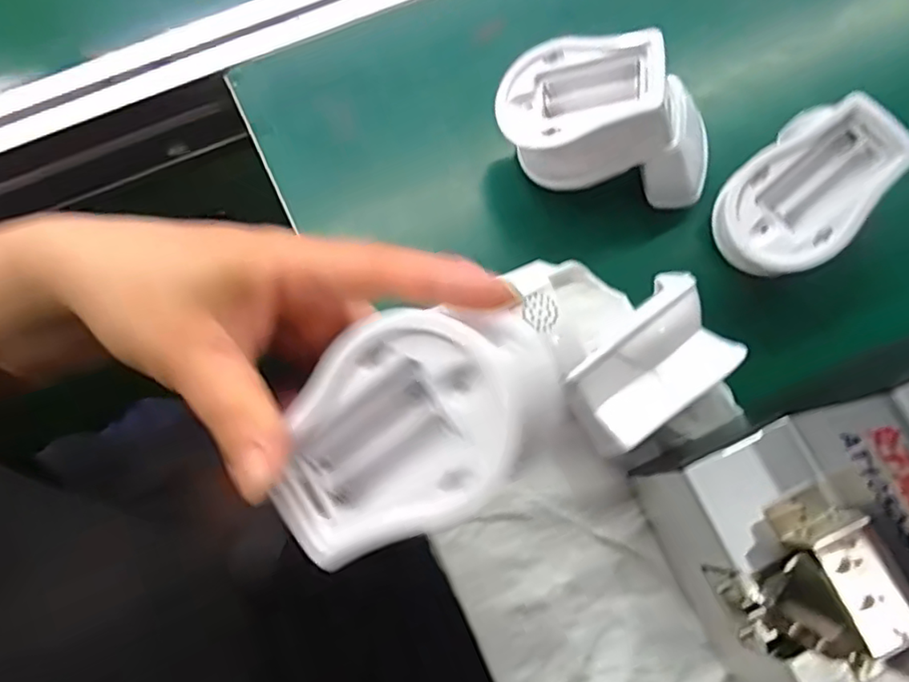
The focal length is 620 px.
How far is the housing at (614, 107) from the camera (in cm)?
34.4
